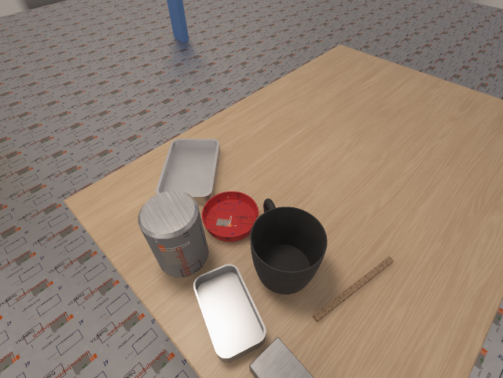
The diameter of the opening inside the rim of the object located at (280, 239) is 9 cm.
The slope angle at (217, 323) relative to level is 0°.
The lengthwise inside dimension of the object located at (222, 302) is 10 cm.
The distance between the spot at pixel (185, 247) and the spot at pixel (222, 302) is 9 cm.
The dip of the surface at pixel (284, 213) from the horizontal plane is 89°.
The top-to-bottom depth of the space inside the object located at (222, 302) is 2 cm.
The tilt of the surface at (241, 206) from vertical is 89°.
